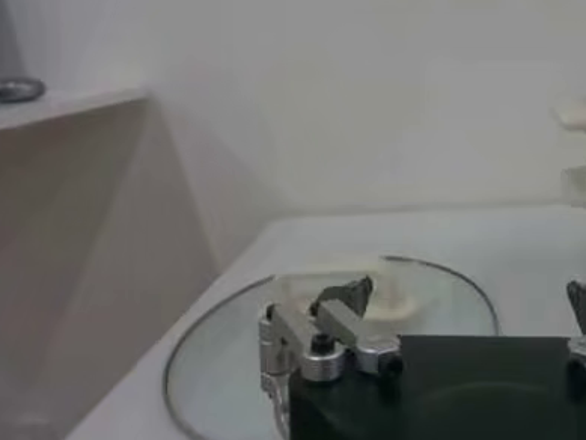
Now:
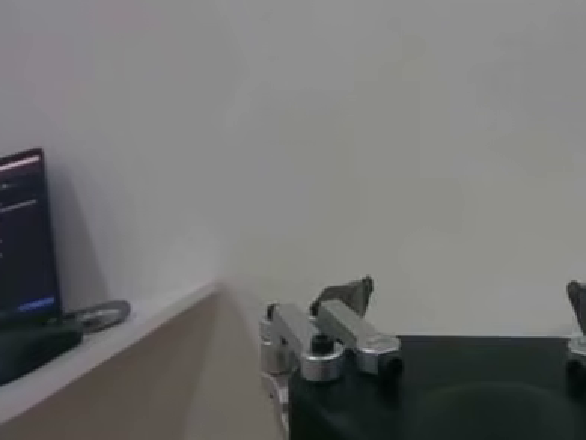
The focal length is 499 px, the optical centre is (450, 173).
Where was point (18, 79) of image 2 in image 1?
out of view
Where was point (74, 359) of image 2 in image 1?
out of view
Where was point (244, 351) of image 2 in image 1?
[167, 164]
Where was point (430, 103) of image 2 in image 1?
out of view
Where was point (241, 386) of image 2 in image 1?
[161, 197]
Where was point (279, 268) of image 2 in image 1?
[212, 88]
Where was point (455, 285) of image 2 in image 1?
[387, 140]
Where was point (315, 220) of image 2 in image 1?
[257, 46]
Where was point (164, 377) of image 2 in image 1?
[82, 173]
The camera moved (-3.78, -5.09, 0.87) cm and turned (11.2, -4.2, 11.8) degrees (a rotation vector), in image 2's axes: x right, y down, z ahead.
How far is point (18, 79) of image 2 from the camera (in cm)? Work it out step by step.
Same point in image 1: out of view, so can't triangulate
Depth by eye ≈ 69.5 cm
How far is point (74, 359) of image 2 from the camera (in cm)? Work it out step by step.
Same point in image 1: out of view, so can't triangulate
Depth by eye ≈ 48.0 cm
